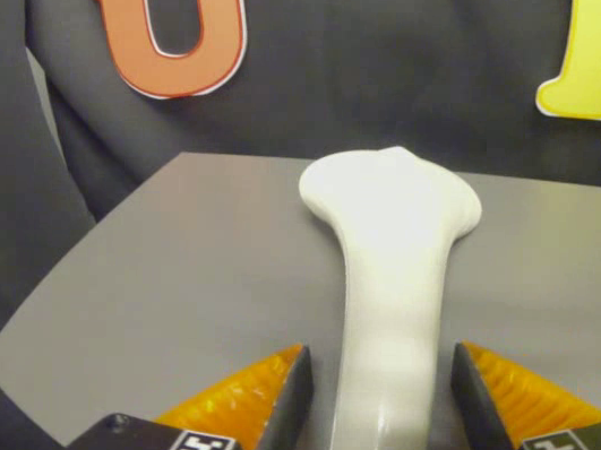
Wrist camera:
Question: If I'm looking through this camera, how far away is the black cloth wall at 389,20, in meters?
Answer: I'd say 0.32m.

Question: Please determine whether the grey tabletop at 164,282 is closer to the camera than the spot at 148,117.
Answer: yes

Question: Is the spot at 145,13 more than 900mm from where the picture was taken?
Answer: no

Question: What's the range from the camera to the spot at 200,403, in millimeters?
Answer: About 98mm from the camera.

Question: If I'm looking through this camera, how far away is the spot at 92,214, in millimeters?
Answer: It's 653mm away.

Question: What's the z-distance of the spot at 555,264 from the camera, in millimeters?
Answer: Around 151mm.

